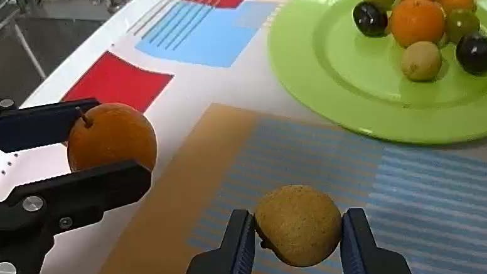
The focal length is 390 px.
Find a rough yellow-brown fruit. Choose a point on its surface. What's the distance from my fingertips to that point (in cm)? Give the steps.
Where the fingertips would meet: pixel (300, 222), depth ≈ 12.9 cm
Rough yellow-brown fruit: pixel (298, 226), depth ≈ 10.6 cm
Forward = object depth − fingertip depth = 10.6 − 12.9 = -2.3 cm
Right of the fingertips ≈ -0.1 cm
Down from the fingertips ≈ -0.5 cm
Straight-line distance = √(forward² + right² + down²) = √((-2.3)² + (-0.1)² + (-0.5)²) = 2.4 cm
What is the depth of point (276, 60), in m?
0.270
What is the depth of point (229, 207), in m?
0.213
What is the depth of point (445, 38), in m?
0.278
